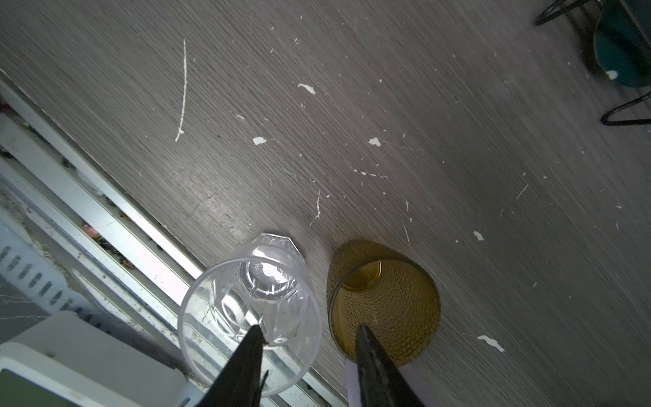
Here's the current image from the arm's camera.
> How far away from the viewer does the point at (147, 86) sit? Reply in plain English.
The point at (147, 86) sits 19.7 centimeters from the camera.
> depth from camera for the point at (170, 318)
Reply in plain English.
The point at (170, 318) appears at a camera distance of 22.4 centimeters.
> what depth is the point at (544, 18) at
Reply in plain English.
Relative to the camera, the point at (544, 18) sits at a depth of 19.7 centimeters.
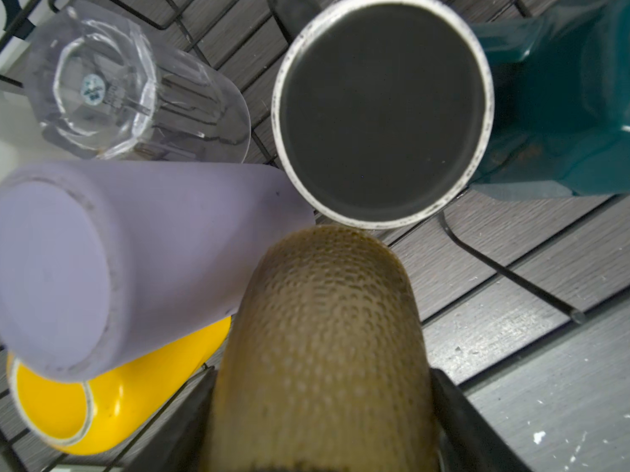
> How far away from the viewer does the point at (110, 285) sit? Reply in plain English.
The point at (110, 285) sits 7.7 centimeters from the camera.
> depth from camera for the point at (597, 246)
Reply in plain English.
The point at (597, 246) appears at a camera distance of 19.9 centimeters.
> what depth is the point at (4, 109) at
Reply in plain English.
Relative to the camera, the point at (4, 109) sits at a depth of 15.4 centimeters.
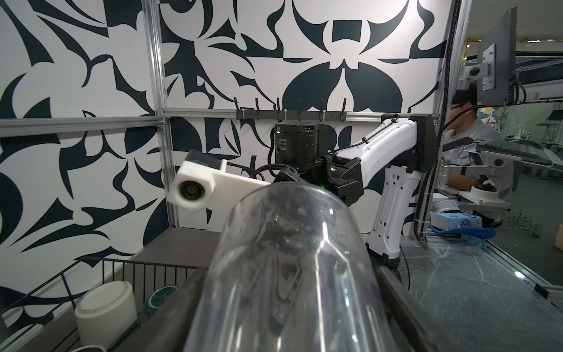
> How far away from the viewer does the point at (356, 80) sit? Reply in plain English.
The point at (356, 80) sits 68.1 centimeters from the camera.
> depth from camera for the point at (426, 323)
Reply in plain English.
The point at (426, 323) appears at a camera distance of 5.6 centimeters.
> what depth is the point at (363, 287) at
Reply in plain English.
Relative to the camera, the point at (363, 287) sits at a depth of 7.0 centimeters.
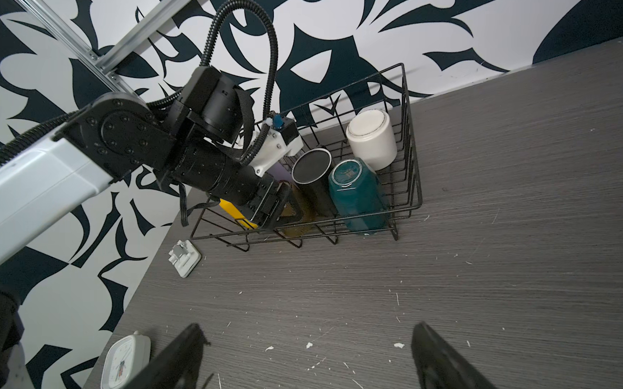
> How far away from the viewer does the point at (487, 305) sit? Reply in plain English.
The point at (487, 305) sits 30.8 centimeters from the camera.
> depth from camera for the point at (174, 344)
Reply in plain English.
The point at (174, 344) appears at a camera distance of 7.3 centimeters.
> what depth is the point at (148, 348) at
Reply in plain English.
Relative to the camera, the point at (148, 348) sits at a depth of 51.8 centimeters.
